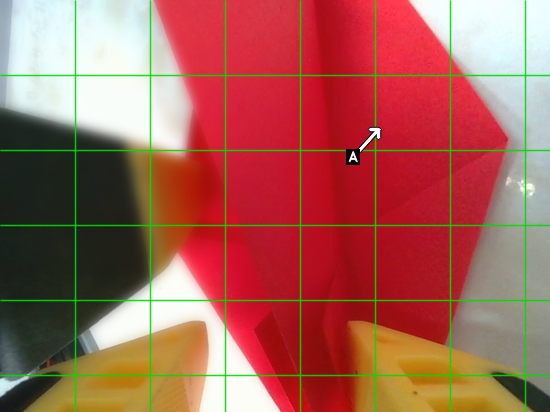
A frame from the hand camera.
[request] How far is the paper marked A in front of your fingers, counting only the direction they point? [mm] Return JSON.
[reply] {"answer_mm": 28}
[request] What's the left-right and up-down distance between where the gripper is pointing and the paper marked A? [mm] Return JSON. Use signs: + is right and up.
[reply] {"right_mm": 29, "up_mm": 51}
